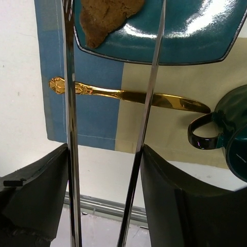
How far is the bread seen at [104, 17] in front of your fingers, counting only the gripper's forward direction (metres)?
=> In the pointing direction, the distance still to close between the jaws and the bread seen at [104, 17] is 0.122 m.
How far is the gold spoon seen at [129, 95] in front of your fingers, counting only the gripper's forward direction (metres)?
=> In the pointing direction, the distance still to close between the jaws and the gold spoon seen at [129, 95] is 0.126 m.
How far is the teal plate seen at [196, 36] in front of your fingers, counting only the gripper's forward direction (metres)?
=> In the pointing direction, the distance still to close between the jaws and the teal plate seen at [196, 36] is 0.126 m.
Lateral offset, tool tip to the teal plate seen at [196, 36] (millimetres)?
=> Centering the tool tip on the teal plate seen at [196, 36] calls for a sideways translation of 92 mm right.
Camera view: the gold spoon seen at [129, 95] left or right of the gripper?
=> In the photo, the gold spoon seen at [129, 95] is found to the right of the gripper.
